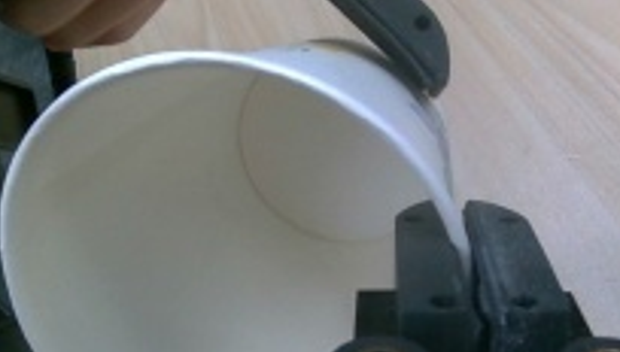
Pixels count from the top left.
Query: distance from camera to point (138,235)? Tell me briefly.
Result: Somewhere near 0.126 metres.
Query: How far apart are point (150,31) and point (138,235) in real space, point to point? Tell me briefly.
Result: Somewhere around 0.278 metres.
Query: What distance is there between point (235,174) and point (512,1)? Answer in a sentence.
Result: It's about 0.205 metres.
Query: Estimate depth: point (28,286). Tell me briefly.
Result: 0.101 metres or so.
